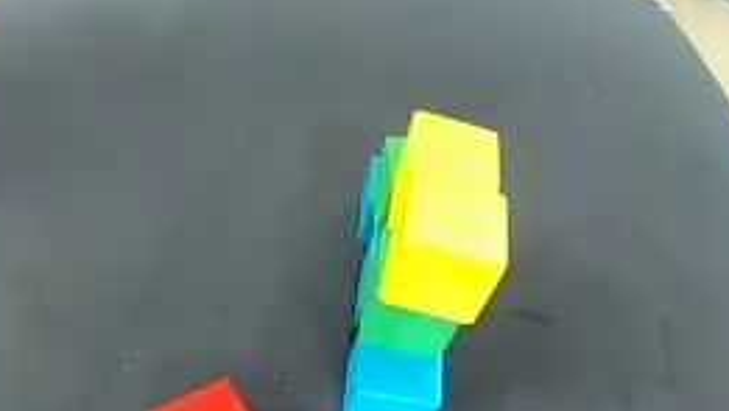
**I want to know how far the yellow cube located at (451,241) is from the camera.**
roughly 15 cm

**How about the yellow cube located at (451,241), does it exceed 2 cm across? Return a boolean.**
true

